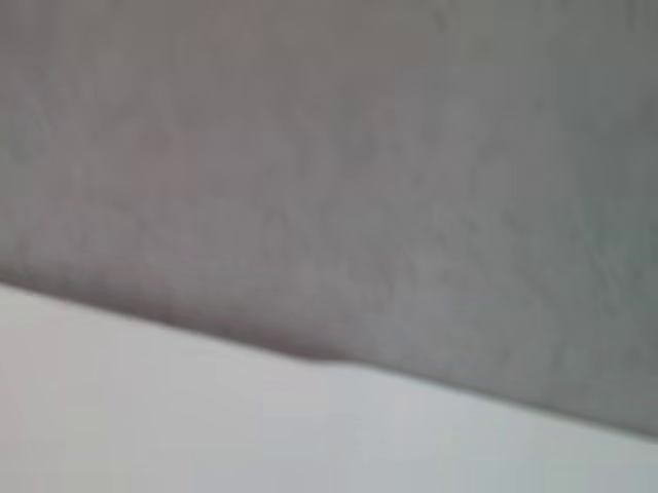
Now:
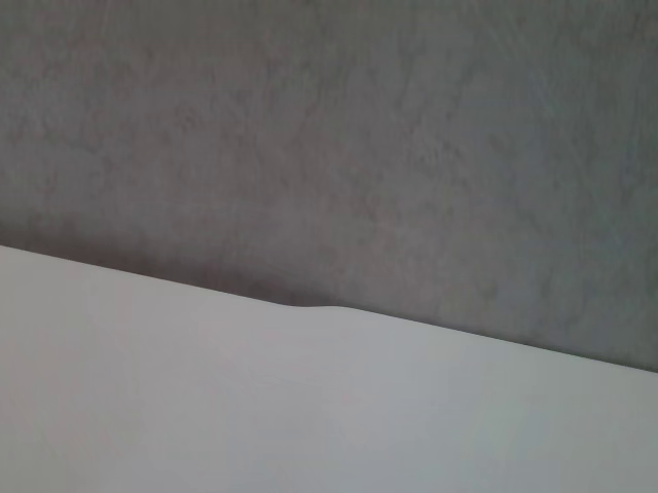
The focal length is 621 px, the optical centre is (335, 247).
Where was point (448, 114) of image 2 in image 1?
[464, 190]
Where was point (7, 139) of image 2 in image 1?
[48, 193]
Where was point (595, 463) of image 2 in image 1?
out of view
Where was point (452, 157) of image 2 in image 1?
[467, 230]
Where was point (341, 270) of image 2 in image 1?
[357, 332]
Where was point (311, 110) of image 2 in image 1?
[335, 180]
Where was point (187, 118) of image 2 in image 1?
[219, 182]
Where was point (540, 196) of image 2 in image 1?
[550, 271]
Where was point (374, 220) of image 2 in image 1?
[390, 285]
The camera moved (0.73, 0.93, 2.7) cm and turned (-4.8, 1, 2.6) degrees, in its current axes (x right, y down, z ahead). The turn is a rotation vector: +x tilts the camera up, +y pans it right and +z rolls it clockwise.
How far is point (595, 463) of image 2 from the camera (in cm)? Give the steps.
Same point in image 1: out of view, so can't triangulate
Depth by eye: about 43.3 cm
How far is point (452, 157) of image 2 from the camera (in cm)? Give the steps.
Same point in image 1: (467, 230)
Lens distortion: small
Without the rotation = (467, 230) rotated by (4.8, -1, -2.6) degrees = (454, 172)
Disparity in y = 172 - 157 = 15 px
Pixels from centre = 172 - 247 = -75 px
Depth = (focal length * move down - pixels from centre * move ahead) / disparity = (621 * 0.93 - (-75) * 2.7) / 15 = (577.53 - (-202.5)) / 15 = 780.03 / 15 = 52.0 cm
